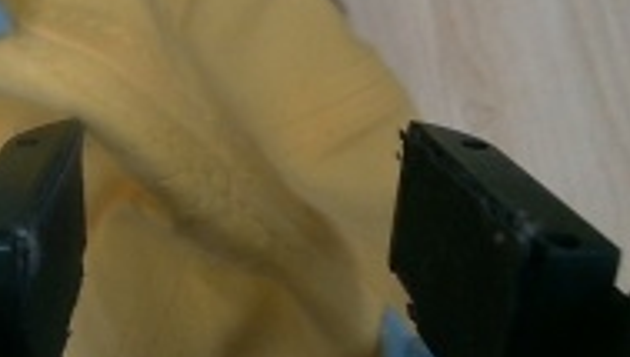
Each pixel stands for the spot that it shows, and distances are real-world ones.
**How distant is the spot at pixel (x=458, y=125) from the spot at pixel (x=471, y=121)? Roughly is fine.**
6 mm.

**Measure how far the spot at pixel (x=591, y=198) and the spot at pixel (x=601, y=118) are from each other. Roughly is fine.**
32 mm.

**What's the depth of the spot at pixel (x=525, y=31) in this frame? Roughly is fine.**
296 mm.

